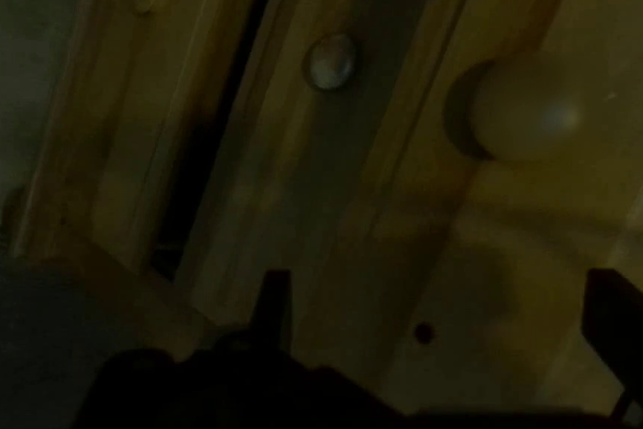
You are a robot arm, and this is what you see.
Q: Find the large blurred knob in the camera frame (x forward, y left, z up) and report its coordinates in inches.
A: (8.3, -2.9, 1.6)
